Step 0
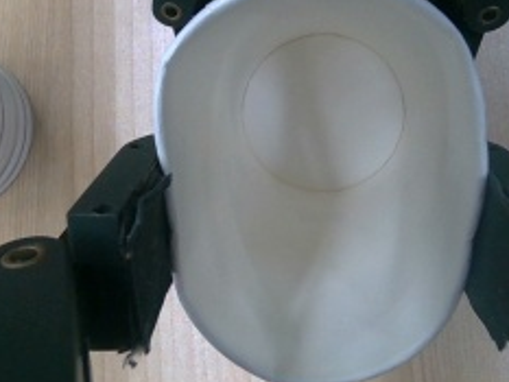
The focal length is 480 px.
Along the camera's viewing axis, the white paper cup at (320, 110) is 118 millimeters out.
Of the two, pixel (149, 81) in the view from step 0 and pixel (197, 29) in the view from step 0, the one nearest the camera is pixel (197, 29) in the view from step 0.
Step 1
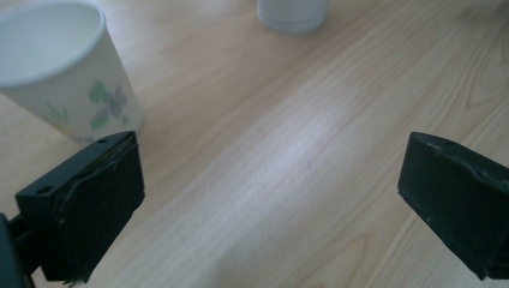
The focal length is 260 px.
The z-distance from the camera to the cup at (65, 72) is 128 millimeters.
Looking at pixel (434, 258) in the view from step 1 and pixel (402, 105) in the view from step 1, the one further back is pixel (402, 105) in the view from step 1.
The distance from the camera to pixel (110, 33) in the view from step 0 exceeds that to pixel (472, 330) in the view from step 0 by 40 millimeters.
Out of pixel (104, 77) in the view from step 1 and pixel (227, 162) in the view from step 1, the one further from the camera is pixel (227, 162) in the view from step 1.
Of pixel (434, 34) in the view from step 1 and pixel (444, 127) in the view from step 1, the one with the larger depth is pixel (434, 34) in the view from step 1.
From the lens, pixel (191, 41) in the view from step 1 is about 260 millimeters away.
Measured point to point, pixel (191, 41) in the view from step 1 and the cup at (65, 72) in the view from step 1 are 151 millimeters apart.
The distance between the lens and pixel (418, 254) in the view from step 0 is 99 millimeters.
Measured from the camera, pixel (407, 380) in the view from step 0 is 188 millimeters away.
